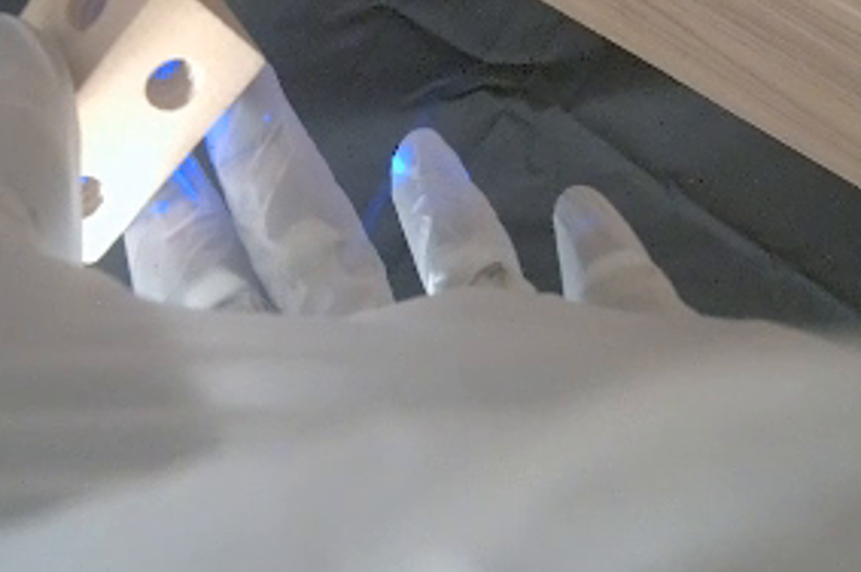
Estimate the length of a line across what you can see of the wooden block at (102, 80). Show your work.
Physical size ≈ 3.8 cm
Opposite edges: (21, 12), (186, 151)
Size in pixels = sqrt((186 - 21)^2 + (151 - 12)^2) = 216 px
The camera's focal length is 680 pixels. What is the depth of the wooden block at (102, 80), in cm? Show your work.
Distance = focal length * physical size / size in pixels = 680 * 3.8 / 216 = 12.0 cm
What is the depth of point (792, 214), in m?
0.45
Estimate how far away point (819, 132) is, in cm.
40.2
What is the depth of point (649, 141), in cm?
46.0
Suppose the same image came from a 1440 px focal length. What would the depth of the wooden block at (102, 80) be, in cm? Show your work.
Distance = focal length * physical size / size in pixels = 1440 * 3.8 / 216 = 25.3 cm
